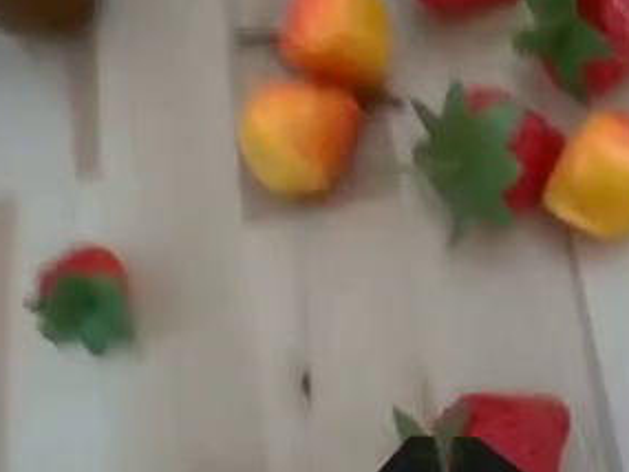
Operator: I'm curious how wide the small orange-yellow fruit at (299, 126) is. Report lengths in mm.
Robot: ~30 millimeters
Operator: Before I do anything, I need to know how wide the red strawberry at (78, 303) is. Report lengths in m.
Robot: ~0.026 meters
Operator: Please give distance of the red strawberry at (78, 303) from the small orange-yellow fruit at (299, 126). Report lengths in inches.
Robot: ~3.0 inches
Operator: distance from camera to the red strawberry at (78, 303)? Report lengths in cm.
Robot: ~19.2 centimeters
